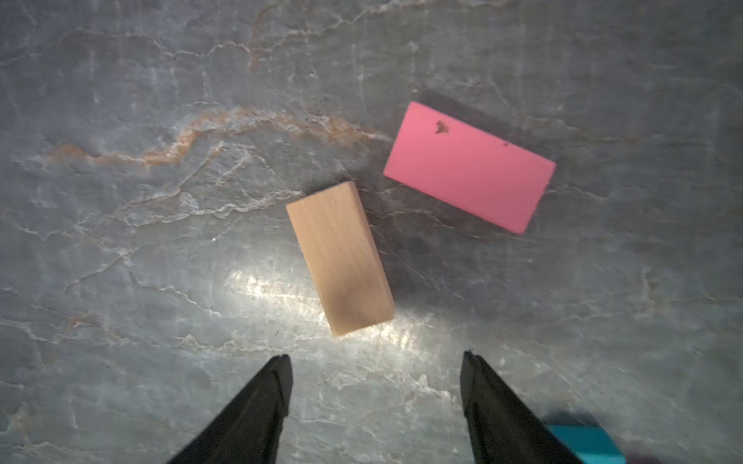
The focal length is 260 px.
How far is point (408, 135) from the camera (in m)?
0.102
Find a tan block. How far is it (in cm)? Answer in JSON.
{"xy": [339, 257], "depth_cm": 11.2}
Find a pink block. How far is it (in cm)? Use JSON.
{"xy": [470, 166], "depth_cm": 10.1}
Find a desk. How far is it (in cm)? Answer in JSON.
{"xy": [120, 241], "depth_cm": 13.5}
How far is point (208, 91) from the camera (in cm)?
12.0
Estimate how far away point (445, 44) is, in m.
0.109
